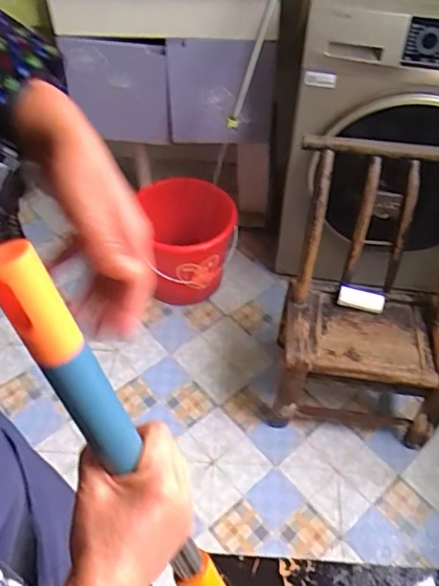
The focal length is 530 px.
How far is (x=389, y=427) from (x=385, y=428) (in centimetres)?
2.1

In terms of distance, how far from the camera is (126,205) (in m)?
0.356

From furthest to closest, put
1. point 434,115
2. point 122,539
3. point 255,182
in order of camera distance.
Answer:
point 255,182, point 434,115, point 122,539

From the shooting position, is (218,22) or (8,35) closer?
(8,35)

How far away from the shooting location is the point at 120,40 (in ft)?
4.435

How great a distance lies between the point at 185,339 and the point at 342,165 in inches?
25.88

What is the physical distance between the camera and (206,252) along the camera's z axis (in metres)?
1.451

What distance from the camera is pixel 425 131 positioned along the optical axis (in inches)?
44.76

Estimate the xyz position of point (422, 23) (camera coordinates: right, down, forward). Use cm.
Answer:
(42.6, -56.5, 105.9)

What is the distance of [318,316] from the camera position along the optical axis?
125.2cm

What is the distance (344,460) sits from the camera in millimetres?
1298

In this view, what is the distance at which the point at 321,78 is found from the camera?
1.179 metres

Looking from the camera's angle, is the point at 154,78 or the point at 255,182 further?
the point at 255,182

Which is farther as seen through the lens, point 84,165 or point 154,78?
point 154,78

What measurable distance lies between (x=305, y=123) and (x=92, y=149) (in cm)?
107.6

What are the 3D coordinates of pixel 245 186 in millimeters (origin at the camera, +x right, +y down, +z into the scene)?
(90, -364, 1780)

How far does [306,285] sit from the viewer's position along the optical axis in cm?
121.1

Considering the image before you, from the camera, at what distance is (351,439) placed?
52.55 inches

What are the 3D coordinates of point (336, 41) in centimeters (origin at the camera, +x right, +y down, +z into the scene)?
(26.0, -56.1, 113.9)

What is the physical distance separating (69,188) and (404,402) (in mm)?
1201

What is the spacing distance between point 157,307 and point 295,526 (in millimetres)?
716

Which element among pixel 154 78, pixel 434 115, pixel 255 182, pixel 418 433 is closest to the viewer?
pixel 434 115

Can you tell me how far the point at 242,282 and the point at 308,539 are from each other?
812 mm
